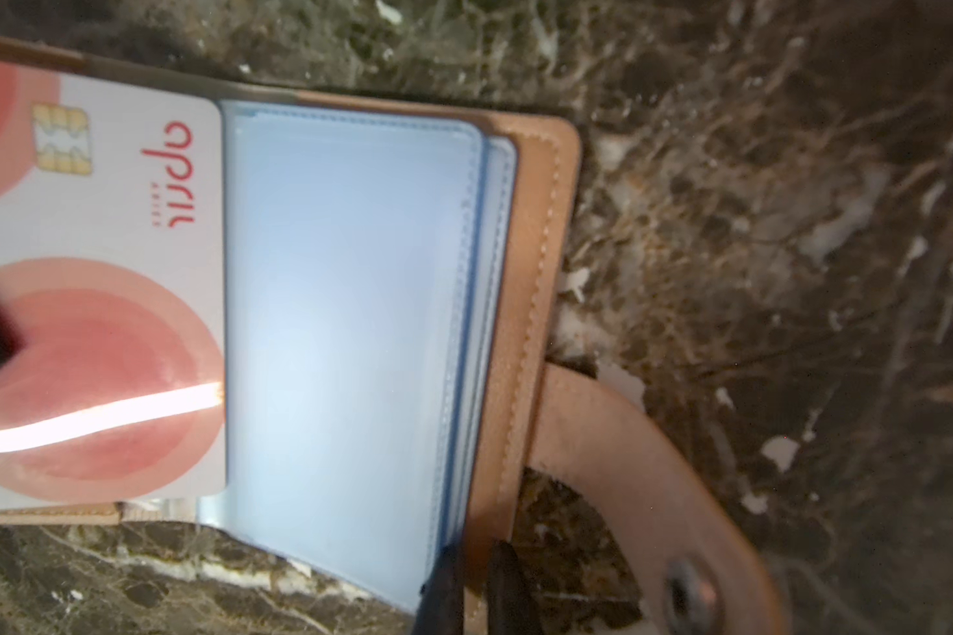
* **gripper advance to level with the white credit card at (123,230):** 2 centimetres.
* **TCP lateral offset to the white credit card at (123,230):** Left: 7 centimetres.
